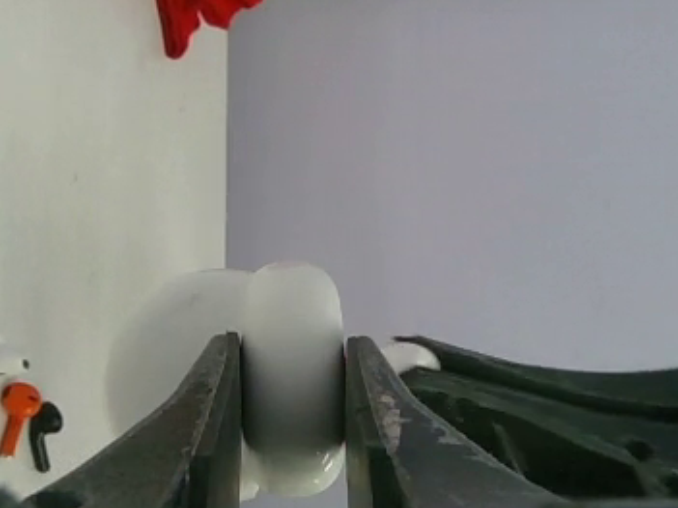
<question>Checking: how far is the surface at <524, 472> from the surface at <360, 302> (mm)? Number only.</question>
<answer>580</answer>
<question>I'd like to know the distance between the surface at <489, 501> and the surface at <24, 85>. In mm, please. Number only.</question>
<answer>317</answer>
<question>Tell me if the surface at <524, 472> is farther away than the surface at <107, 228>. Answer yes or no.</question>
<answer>no</answer>
